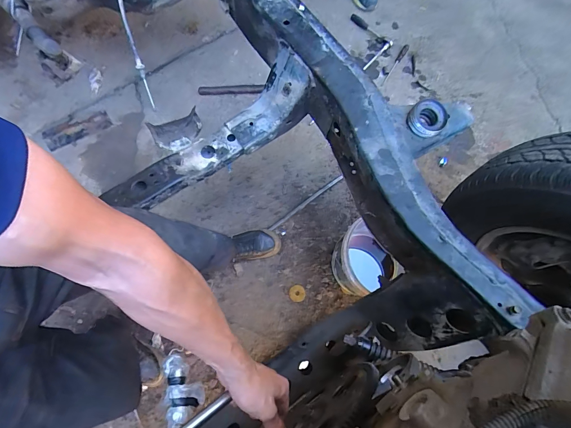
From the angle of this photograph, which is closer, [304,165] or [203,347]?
[203,347]

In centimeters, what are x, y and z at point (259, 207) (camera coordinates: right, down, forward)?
(-10.3, -2.5, 123.6)

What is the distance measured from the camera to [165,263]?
0.290 meters

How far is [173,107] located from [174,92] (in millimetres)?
62

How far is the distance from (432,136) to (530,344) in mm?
639

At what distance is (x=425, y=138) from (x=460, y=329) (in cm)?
44.8

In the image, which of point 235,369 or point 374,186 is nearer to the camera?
point 235,369

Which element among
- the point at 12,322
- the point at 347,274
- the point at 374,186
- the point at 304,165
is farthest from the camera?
the point at 304,165

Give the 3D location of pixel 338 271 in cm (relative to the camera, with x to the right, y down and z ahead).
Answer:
(18.8, 20.2, 111.5)

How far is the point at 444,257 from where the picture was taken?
1.870 ft

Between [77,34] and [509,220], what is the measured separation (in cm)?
180.8

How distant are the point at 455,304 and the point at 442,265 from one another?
7.8cm

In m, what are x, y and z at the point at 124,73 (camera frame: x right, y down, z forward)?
(-0.711, -0.621, 1.394)

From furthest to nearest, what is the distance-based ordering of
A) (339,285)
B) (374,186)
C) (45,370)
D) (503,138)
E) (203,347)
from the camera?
1. (503,138)
2. (339,285)
3. (374,186)
4. (45,370)
5. (203,347)

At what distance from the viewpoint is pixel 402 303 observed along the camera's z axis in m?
0.659

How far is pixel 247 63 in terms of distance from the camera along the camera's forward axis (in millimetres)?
1351

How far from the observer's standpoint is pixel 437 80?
1.587 metres

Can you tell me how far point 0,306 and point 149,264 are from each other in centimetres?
28.1

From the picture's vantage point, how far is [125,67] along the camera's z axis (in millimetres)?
1386

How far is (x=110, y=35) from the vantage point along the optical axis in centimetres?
136.9

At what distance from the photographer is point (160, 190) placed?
2.653 feet

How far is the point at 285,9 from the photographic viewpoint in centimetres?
78.5

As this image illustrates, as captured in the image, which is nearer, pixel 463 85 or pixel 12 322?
pixel 12 322
